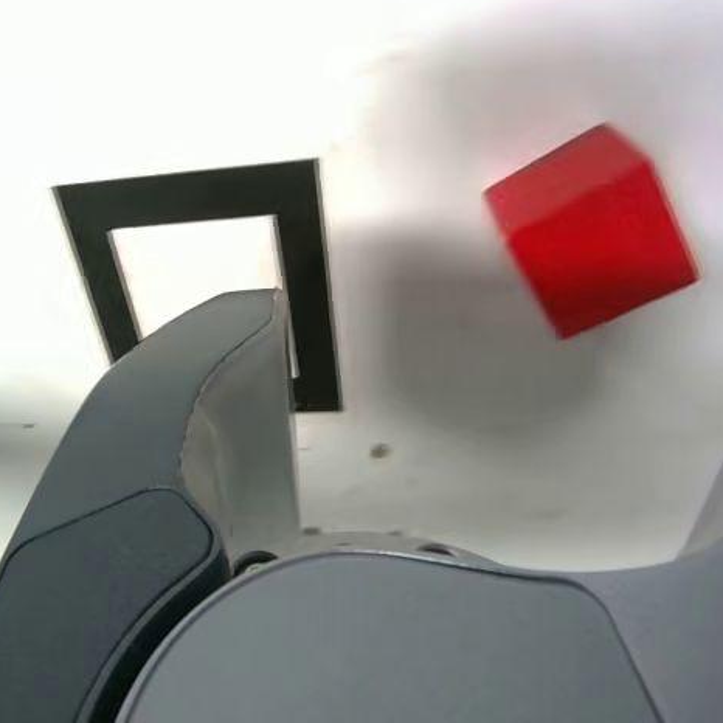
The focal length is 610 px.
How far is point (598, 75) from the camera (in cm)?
17.6
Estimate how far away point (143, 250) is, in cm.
22.8
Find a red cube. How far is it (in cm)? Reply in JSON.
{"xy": [591, 231], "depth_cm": 16.0}
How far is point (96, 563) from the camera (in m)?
0.07
